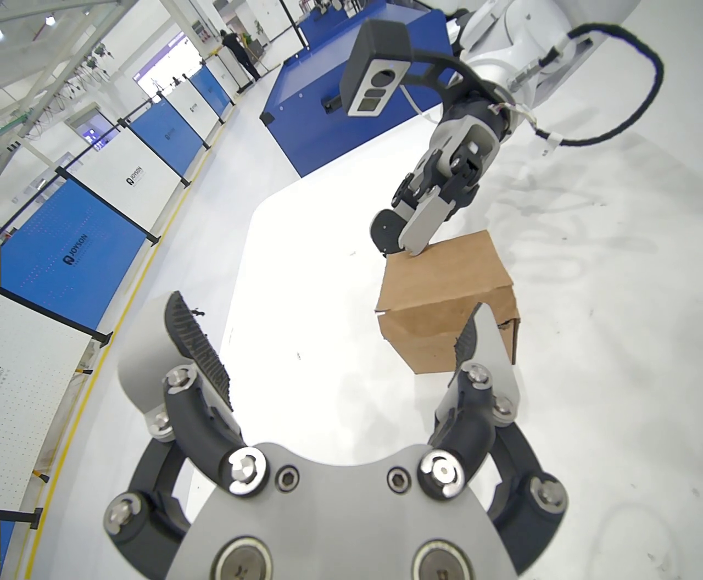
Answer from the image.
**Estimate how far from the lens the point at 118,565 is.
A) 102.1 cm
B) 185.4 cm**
A) 102.1 cm

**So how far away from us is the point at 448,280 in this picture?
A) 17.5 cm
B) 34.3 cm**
A) 17.5 cm

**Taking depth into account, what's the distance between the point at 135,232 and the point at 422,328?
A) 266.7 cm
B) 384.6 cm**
B) 384.6 cm

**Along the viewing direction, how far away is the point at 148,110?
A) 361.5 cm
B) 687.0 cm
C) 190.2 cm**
A) 361.5 cm

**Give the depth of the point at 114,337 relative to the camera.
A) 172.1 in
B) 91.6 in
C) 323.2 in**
B) 91.6 in

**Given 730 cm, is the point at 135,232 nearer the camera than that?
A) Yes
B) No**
A) Yes

